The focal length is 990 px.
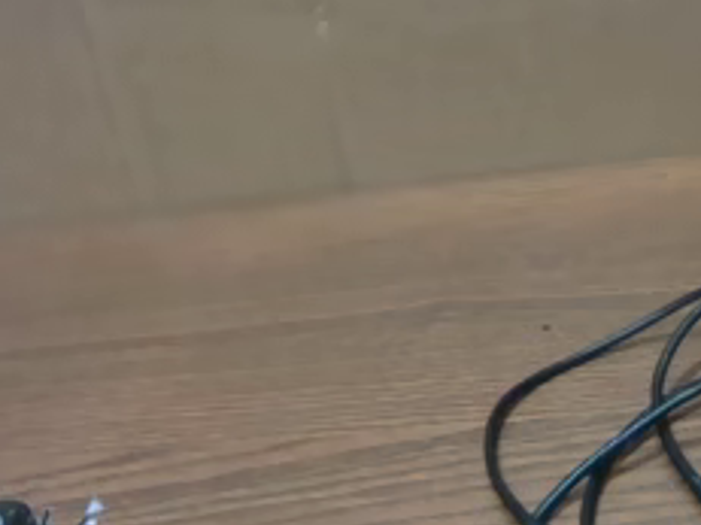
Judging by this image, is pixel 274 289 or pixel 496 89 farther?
pixel 496 89

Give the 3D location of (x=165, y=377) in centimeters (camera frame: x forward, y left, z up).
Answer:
(51.3, 8.6, -5.5)

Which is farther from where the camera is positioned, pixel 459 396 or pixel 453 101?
pixel 453 101

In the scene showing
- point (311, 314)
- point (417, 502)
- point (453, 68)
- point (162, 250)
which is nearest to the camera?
point (417, 502)

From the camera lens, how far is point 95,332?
0.57 metres

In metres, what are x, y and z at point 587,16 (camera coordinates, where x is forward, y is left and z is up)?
(0.573, -0.142, 0.148)

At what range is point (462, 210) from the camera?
600 millimetres

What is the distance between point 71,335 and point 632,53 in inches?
14.05

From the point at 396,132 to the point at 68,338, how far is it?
0.23m

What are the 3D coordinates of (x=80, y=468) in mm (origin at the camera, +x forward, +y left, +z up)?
(461, 111, -87)

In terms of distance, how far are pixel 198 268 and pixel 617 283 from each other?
0.837 feet

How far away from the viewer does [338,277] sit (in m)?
0.56

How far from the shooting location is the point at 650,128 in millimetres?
595

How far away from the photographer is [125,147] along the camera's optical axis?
69.0 cm

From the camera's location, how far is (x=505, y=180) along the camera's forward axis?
62.8 cm

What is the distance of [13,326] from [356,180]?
0.708 feet

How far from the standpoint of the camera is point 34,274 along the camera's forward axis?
658 millimetres

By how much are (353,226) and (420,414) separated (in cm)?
20.6

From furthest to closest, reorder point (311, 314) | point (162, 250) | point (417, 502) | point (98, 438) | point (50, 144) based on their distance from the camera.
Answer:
point (50, 144)
point (162, 250)
point (311, 314)
point (98, 438)
point (417, 502)

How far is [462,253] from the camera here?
553 millimetres

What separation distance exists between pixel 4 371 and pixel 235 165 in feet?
0.65

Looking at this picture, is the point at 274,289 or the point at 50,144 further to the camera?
the point at 50,144

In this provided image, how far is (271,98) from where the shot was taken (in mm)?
648
